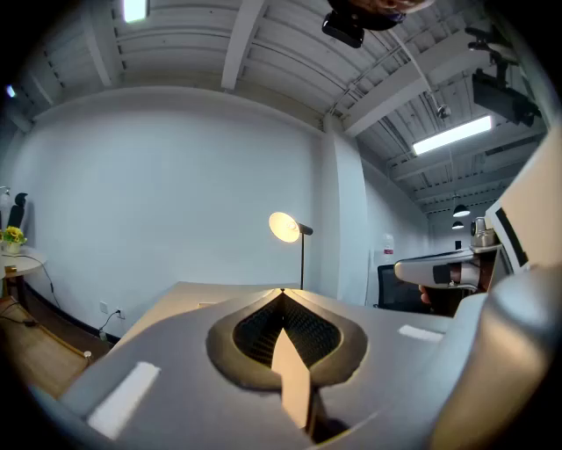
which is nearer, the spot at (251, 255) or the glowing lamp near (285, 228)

the glowing lamp near (285, 228)

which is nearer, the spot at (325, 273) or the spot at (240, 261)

the spot at (240, 261)

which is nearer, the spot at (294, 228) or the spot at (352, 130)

the spot at (294, 228)

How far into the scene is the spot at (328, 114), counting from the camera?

61.8 inches

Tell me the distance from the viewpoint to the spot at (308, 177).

57.4 inches

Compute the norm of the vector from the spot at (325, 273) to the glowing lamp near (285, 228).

37.9 inches

